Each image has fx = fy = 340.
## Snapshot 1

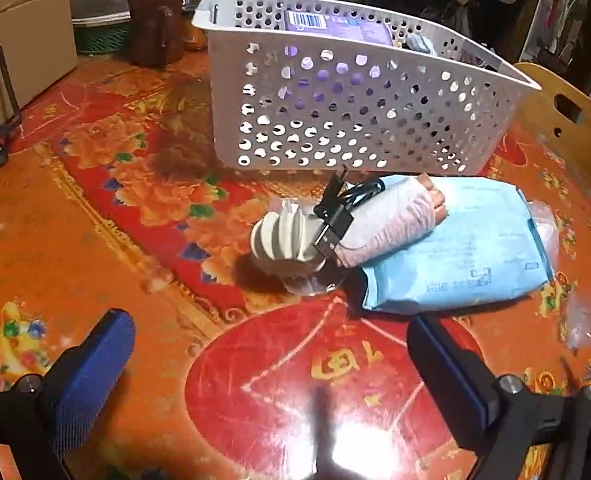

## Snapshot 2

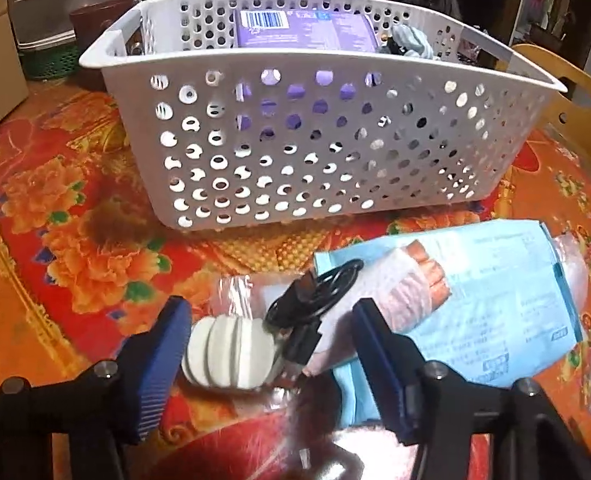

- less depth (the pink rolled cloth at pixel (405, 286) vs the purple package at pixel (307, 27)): The pink rolled cloth.
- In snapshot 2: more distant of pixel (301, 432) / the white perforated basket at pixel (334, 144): The white perforated basket at pixel (334, 144).
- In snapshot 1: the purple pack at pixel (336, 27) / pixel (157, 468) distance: 15.0 inches.
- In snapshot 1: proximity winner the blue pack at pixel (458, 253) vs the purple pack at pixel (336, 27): The blue pack.
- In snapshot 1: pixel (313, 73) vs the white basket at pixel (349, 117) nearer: Pixel (313, 73).
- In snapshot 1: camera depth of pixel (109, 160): 10.2 inches.
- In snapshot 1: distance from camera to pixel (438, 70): 7.8 inches.
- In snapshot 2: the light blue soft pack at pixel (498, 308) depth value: 5.7 inches.
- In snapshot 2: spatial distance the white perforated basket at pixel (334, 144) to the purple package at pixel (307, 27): 5.3 inches.
